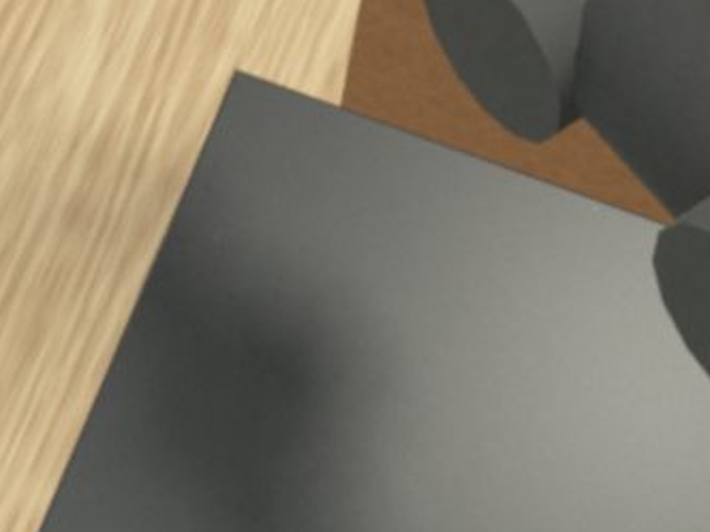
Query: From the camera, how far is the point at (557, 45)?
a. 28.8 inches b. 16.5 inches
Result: b
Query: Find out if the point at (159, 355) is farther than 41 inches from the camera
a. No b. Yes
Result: a
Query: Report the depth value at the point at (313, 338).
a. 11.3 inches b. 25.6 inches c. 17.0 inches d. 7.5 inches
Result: b
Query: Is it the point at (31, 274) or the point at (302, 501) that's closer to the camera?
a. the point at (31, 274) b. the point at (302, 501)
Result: b
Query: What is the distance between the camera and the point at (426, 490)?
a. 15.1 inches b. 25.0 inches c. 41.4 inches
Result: b
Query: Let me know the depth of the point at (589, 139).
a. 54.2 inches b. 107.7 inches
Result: a
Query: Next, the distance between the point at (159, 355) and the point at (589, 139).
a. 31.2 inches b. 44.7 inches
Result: a
